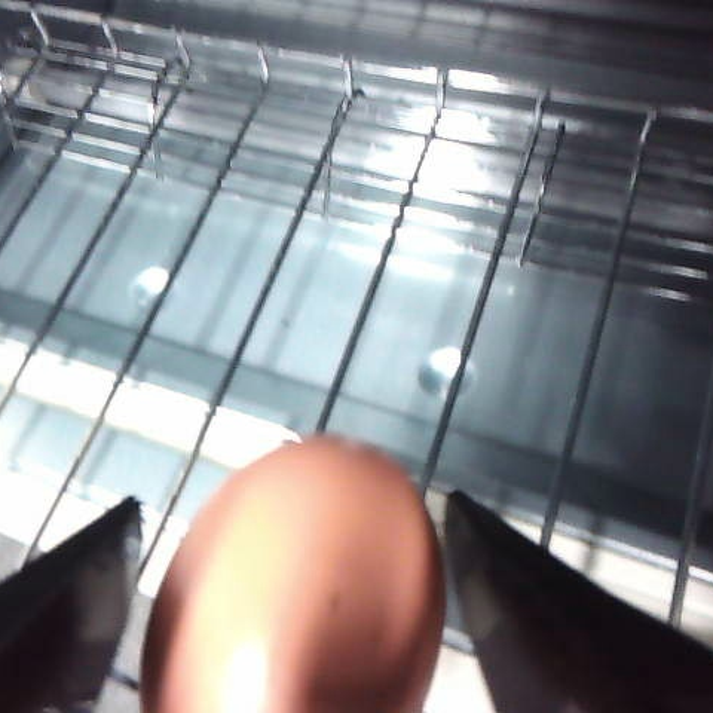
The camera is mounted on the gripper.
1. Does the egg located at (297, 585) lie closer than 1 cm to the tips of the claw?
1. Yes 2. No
2
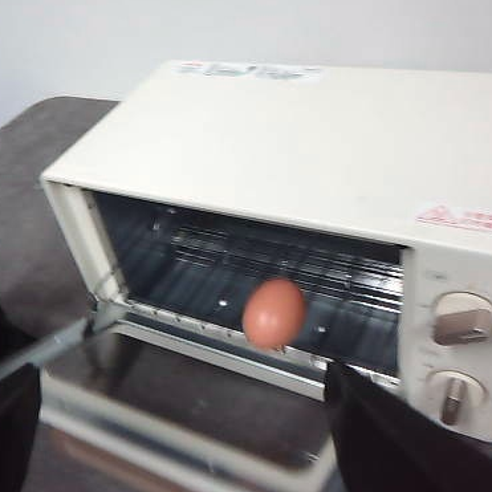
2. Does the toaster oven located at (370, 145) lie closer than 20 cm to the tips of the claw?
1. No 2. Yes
1
